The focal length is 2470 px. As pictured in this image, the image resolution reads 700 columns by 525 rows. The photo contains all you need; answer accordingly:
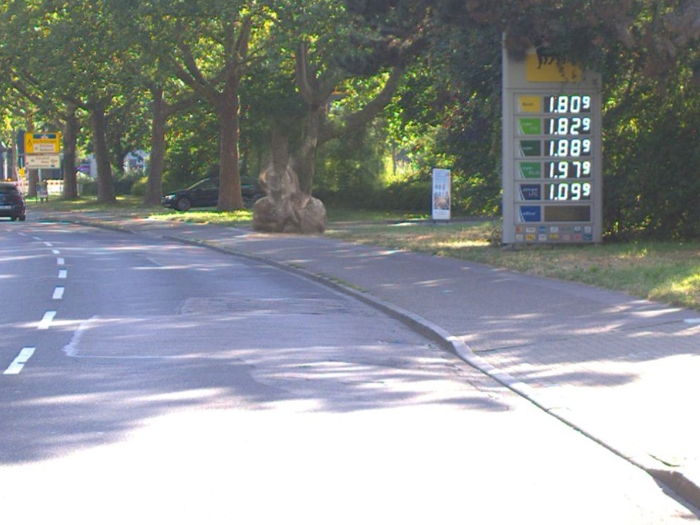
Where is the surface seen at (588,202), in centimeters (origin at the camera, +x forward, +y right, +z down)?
(4421, 426, -108)

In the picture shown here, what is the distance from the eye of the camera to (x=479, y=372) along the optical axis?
65.3ft

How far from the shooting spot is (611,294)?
28.9 meters

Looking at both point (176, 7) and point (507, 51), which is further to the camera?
point (176, 7)

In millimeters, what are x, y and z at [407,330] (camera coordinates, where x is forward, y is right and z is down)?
(24936, 574, 686)

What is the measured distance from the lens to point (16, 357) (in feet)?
66.1

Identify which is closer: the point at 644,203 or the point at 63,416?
the point at 63,416

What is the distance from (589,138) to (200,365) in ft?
83.1

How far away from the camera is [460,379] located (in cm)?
1903

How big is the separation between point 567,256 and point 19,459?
26.1m

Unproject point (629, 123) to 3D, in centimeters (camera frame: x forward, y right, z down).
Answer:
(4543, 514, -254)

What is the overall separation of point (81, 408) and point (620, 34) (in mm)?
28174

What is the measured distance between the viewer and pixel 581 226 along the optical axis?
4425 centimetres

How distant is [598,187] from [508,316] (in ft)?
60.6

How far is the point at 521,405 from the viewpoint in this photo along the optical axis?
17.1m

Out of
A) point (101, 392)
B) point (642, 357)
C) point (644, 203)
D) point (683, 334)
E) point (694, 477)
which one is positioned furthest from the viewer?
point (644, 203)

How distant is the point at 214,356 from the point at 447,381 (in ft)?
8.77

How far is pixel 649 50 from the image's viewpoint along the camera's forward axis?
43.4m

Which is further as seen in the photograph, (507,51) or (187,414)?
(507,51)

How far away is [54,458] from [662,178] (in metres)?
31.9

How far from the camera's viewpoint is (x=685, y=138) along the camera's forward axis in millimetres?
43898

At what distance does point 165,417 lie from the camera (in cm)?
1571

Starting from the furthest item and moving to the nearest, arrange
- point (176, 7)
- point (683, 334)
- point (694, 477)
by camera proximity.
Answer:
point (176, 7)
point (683, 334)
point (694, 477)
